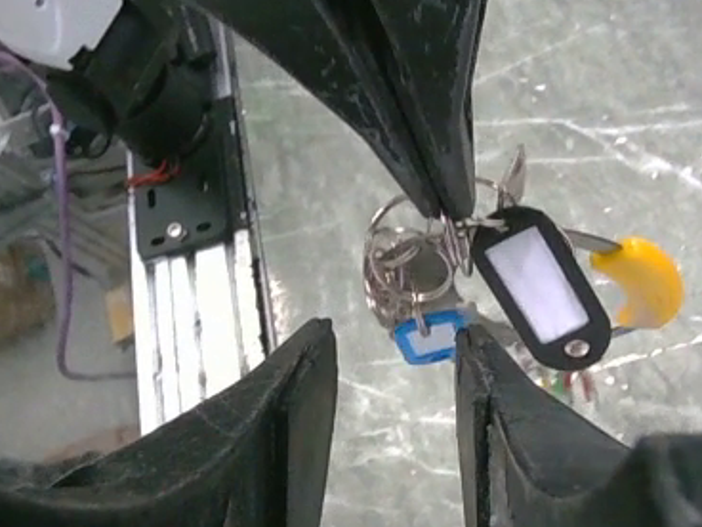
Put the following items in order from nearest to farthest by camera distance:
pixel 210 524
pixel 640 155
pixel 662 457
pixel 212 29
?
pixel 662 457 → pixel 210 524 → pixel 640 155 → pixel 212 29

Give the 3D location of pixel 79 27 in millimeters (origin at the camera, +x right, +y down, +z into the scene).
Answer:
(-146, -127, 415)

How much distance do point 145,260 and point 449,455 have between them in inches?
9.98

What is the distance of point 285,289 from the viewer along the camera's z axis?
1.656ft

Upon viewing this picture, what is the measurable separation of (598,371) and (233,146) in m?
0.301

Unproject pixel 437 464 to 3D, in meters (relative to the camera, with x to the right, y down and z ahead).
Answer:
(0.050, 0.116, 0.433)

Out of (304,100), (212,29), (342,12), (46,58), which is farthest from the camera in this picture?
(212,29)

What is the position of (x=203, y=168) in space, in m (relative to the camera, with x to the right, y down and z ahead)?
(-0.105, -0.068, 0.547)

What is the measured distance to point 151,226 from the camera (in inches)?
21.30

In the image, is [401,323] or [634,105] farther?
[634,105]

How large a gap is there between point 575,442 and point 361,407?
39.0 centimetres

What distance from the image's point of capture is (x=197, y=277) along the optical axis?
52.7 cm

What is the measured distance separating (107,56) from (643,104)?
1.091 feet

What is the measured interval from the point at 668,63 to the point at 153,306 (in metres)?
0.383

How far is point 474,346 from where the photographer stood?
134 mm

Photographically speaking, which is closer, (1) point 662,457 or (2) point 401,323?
(1) point 662,457

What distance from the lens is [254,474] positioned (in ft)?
0.281

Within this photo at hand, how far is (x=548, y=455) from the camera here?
71mm

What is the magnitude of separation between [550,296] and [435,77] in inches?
3.15

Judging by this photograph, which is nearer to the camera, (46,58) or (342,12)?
(342,12)

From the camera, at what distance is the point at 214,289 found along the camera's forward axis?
520 mm

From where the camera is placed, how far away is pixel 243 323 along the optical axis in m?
0.504

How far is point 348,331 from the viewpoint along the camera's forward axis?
479mm
